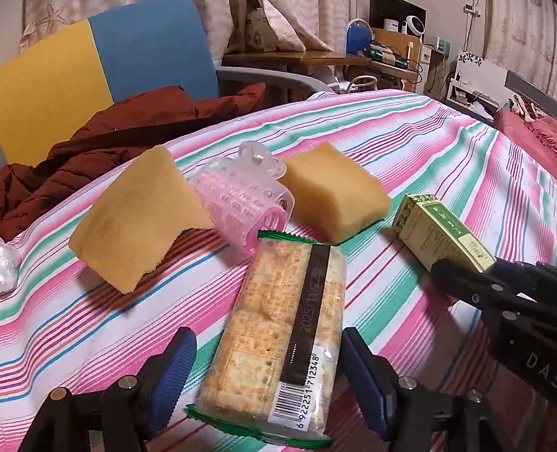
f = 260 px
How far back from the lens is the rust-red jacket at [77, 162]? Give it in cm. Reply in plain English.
Measured from the camera, the rust-red jacket at [77, 162] is 29.6 cm away.
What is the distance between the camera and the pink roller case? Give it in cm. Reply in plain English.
From where the picture was taken, the pink roller case is about 14.1 cm away.
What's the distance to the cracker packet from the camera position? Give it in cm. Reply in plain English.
The camera sees the cracker packet at a depth of 9.7 cm.
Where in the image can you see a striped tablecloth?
[459, 166]
